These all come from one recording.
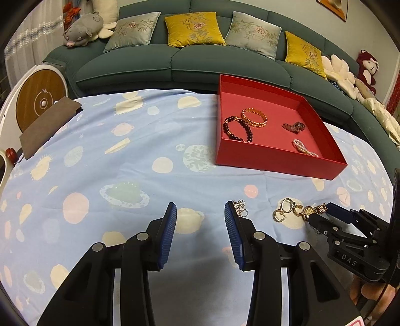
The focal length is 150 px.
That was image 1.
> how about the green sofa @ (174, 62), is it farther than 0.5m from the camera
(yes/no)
yes
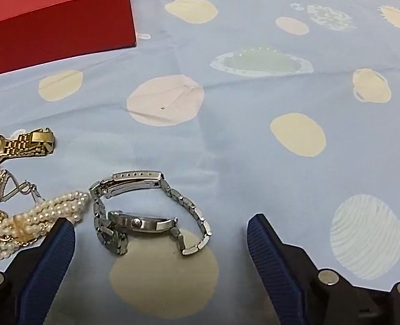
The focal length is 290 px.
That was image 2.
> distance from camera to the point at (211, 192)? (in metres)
about 0.14m
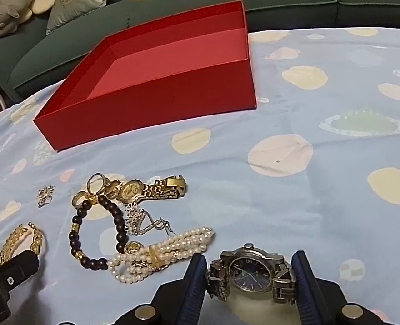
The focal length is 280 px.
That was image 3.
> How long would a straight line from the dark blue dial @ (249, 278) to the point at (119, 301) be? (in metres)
about 0.09m
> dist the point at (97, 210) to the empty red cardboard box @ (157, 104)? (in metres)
about 0.11m
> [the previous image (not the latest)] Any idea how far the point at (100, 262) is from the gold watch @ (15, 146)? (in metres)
about 0.09m
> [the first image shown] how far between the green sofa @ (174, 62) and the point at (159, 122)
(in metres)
about 0.65m
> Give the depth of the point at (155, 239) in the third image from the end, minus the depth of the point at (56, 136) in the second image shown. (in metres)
-0.08m
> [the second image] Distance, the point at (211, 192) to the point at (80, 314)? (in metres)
about 0.08m
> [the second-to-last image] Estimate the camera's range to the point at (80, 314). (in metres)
about 0.11m
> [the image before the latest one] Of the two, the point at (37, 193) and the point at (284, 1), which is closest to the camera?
the point at (37, 193)
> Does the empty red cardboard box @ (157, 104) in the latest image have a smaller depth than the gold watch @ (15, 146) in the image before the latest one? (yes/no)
no
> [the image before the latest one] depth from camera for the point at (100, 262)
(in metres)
about 0.12m
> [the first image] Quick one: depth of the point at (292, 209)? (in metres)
about 0.18m
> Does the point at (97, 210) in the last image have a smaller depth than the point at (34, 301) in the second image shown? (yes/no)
no
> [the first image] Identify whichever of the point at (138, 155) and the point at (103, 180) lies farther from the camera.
the point at (138, 155)
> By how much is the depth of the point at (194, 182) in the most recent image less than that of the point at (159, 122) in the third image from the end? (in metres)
0.05m
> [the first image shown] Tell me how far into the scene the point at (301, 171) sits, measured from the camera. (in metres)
about 0.21m
